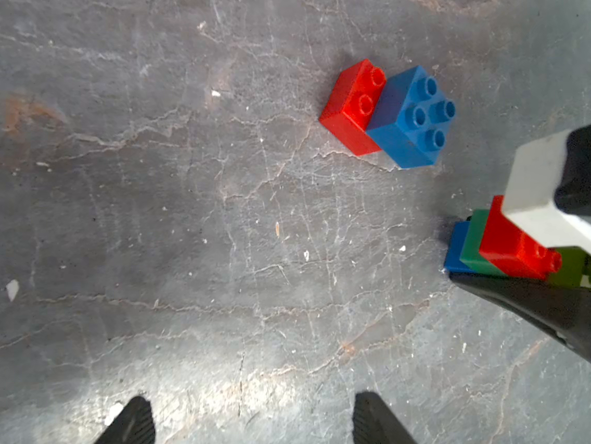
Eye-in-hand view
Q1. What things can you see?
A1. I can see red, blue and green toy bricks, a white and black device at the right, and two dark gripper tips at the bottom.

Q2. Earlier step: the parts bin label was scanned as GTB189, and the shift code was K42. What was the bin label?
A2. It was GTB189.

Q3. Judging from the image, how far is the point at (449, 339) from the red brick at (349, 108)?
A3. 16.2 cm.

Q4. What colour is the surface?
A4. The surface is grey, with a few rusty brown patches.

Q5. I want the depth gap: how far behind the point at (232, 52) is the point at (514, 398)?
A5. 13.5 cm.

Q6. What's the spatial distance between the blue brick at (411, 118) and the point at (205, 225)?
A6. 10.3 cm.

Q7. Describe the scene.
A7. A red toy brick and a blue one sit side by side on a scuffed, cracked grey surface. At the right, more coloured bricks are beside a white and black device. Two dark gripper tips show at the bottom edge.

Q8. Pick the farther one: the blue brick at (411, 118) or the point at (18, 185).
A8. The blue brick.

